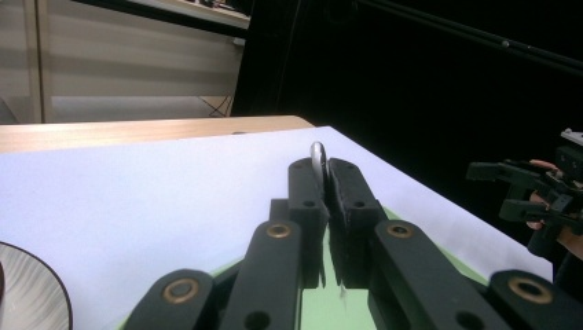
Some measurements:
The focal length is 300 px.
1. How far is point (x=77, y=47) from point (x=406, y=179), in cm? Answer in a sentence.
The real-world distance between point (x=77, y=47) and point (x=406, y=179) is approximately 133.2 centimeters.
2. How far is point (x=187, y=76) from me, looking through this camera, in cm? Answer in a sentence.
Point (x=187, y=76) is at a depth of 161.0 centimeters.
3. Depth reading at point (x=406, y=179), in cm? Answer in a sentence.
Looking through the camera, point (x=406, y=179) is about 60.1 centimeters away.
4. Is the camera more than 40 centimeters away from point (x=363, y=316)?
No
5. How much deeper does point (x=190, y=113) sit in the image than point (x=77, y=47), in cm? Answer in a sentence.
Point (x=190, y=113) is farther from the camera than point (x=77, y=47) by 73.8 centimeters.
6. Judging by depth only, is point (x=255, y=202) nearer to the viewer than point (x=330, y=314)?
No
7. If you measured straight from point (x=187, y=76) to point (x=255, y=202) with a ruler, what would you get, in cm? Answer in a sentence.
A string stretched from point (x=187, y=76) to point (x=255, y=202) would measure 144.3 centimeters.
